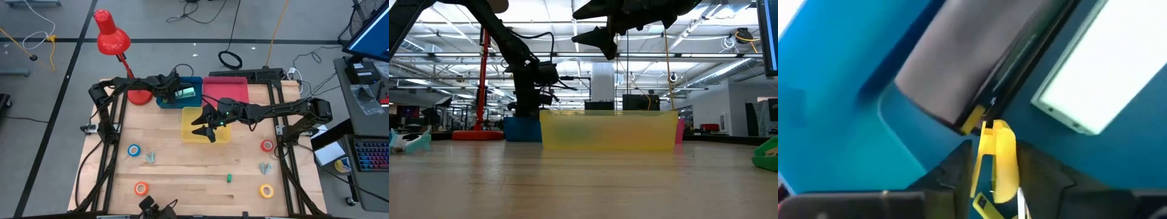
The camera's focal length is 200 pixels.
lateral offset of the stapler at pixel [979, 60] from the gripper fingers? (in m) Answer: Lining my fingers up with the stapler at pixel [979, 60] takes a sideways move of 0.008 meters left.
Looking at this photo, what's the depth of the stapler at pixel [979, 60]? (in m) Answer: The camera is separated from the stapler at pixel [979, 60] by 0.063 meters.
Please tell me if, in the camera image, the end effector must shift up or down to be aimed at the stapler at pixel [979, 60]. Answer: To face the stapler at pixel [979, 60] head-on, the arm should shift in its camera frame up.
